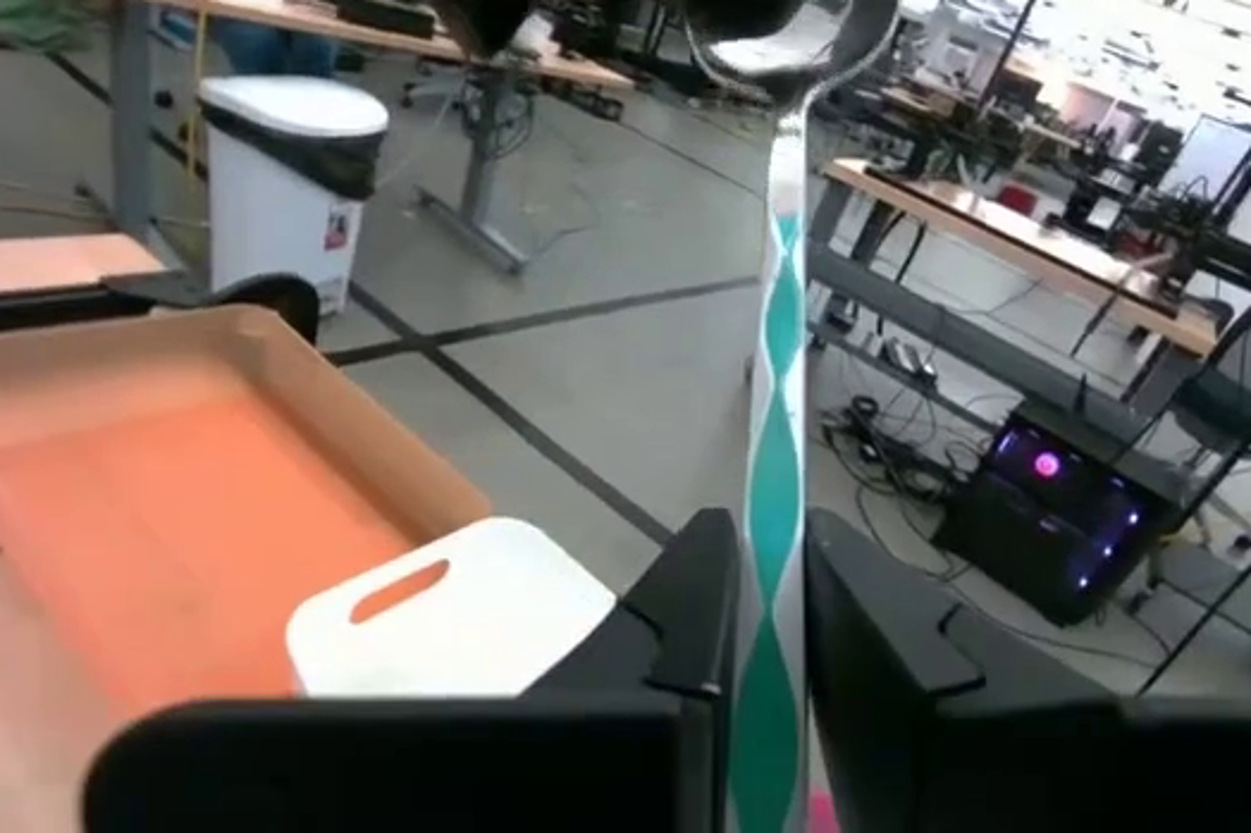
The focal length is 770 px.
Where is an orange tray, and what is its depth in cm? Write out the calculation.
Location: (189, 478)
Edges: (32, 588), (301, 341)
Size in the image = √((301 − 32)² + (588 − 341)²) = 365 px
Actual size ≈ 20.6 cm
Distance = focal length × actual size ÷ size in the image = 770 × 20.6 ÷ 365 = 43.5 cm
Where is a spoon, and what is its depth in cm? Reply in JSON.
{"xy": [767, 772], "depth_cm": 7.9}
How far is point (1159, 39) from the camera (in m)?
3.59
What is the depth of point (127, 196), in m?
2.22
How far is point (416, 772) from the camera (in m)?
0.04
